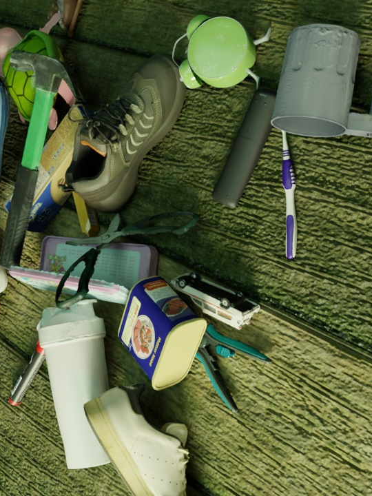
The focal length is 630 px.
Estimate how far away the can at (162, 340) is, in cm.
80.2
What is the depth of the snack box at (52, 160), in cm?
97.0
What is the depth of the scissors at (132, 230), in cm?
83.2
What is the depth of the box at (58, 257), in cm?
89.7
